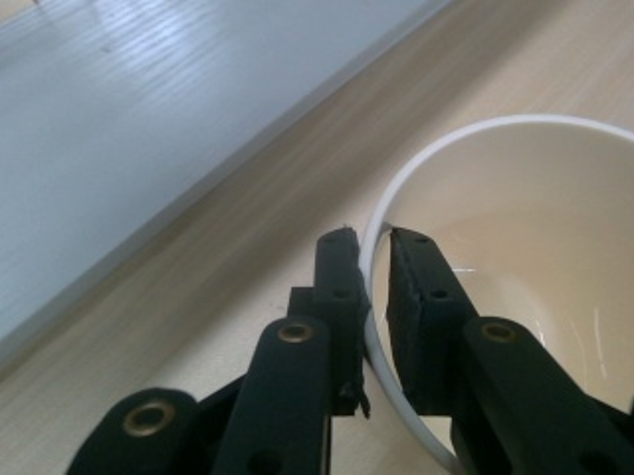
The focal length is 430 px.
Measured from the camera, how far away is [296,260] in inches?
7.31

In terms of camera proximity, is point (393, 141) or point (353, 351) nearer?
point (353, 351)

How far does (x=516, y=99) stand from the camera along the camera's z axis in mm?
224

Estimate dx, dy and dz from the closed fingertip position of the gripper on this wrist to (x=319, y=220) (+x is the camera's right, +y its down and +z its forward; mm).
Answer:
(-12, -15, 80)

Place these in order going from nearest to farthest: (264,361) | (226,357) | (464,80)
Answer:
(264,361), (226,357), (464,80)

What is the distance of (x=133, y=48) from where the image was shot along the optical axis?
223 millimetres

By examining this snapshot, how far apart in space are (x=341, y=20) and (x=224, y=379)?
18.9cm

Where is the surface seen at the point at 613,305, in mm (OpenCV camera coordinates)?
(106, 25, 150)

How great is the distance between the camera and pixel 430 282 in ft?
0.269

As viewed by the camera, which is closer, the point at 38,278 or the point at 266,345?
the point at 266,345

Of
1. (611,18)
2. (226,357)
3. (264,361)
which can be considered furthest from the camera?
(611,18)

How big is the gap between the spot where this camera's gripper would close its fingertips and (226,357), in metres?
0.083

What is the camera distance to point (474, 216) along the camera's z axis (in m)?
0.163

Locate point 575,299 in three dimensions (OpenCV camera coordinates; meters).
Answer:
(0.101, 0.024, 0.164)

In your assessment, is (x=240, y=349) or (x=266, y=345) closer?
(x=266, y=345)

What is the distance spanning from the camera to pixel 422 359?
0.078 metres

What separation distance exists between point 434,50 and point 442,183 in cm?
13.6

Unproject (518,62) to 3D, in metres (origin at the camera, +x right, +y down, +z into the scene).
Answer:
(0.113, -0.098, 0.236)

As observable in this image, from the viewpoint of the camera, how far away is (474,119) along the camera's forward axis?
0.218m

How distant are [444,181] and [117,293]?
0.137m

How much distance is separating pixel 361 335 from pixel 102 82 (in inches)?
7.74

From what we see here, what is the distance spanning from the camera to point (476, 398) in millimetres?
66

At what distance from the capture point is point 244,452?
0.163 ft

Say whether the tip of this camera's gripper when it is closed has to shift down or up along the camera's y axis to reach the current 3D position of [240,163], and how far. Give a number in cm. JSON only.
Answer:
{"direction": "up", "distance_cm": 4.2}

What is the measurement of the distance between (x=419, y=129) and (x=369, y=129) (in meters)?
0.025

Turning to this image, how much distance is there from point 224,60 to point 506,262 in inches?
6.52

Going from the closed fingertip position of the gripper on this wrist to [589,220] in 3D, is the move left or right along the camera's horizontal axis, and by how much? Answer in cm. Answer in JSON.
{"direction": "right", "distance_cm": 7.9}
